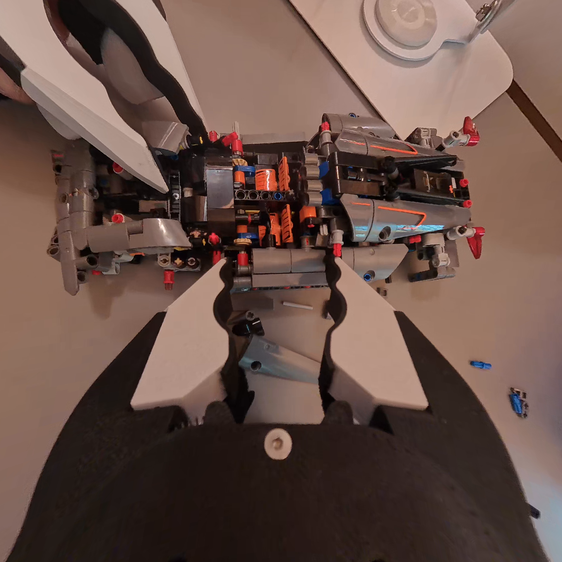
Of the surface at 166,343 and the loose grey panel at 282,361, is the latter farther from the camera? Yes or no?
Yes.
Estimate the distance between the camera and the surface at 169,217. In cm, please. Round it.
14cm.
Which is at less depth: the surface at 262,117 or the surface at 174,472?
The surface at 174,472.
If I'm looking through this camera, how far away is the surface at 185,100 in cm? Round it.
14cm.
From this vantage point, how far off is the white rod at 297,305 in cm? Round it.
18cm.
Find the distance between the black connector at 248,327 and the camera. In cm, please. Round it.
17cm.
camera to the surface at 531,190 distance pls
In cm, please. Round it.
24cm.
